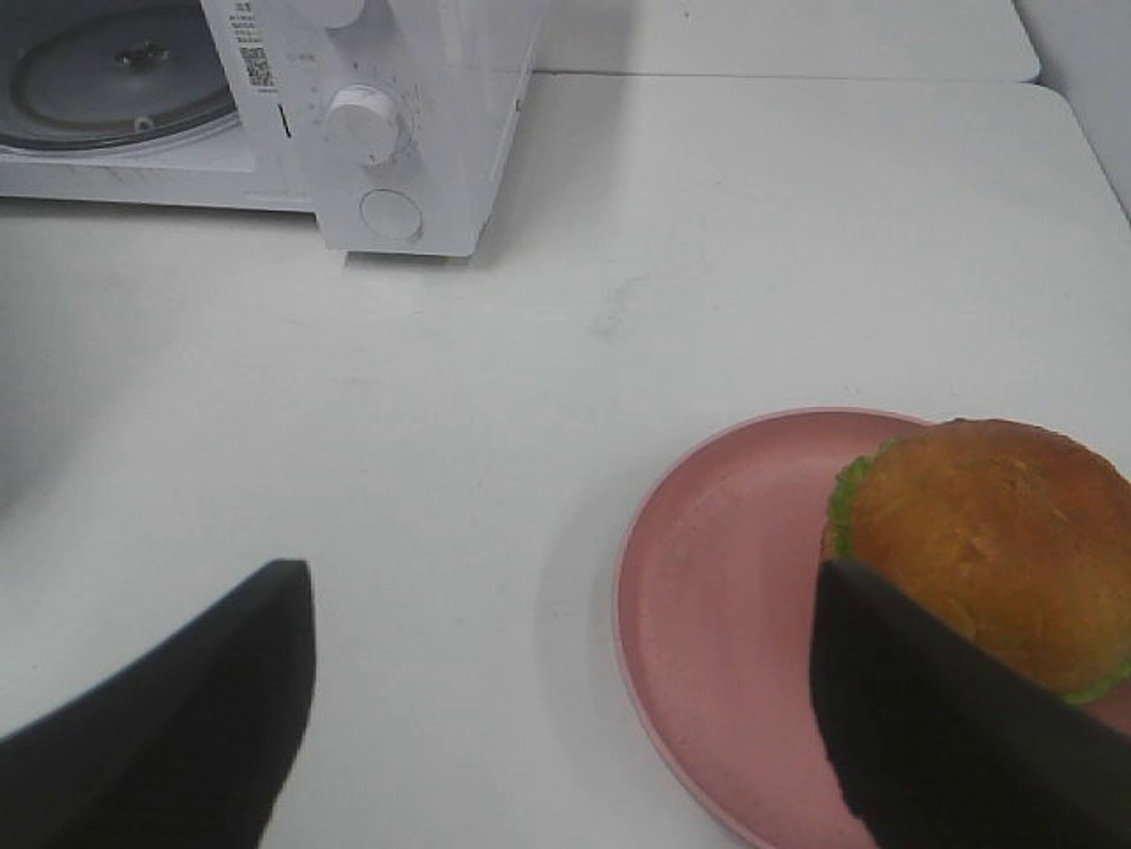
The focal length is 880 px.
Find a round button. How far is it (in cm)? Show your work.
Location: (391, 213)
Edges: (361, 214), (421, 214)
Size in the image = 421 - 361 = 60 px
Physical size ≈ 3.6 cm
Distance from the camera = focal length · physical size / size in the image = 880 · 3.6 / 60 = 52.8 cm
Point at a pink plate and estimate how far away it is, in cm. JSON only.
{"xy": [716, 579], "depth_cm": 38.3}
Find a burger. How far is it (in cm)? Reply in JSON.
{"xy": [995, 520], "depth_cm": 27.0}
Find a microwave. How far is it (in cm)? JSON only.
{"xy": [359, 114], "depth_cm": 44.5}
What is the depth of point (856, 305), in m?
0.51
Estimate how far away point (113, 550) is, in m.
0.41
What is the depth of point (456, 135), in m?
0.47
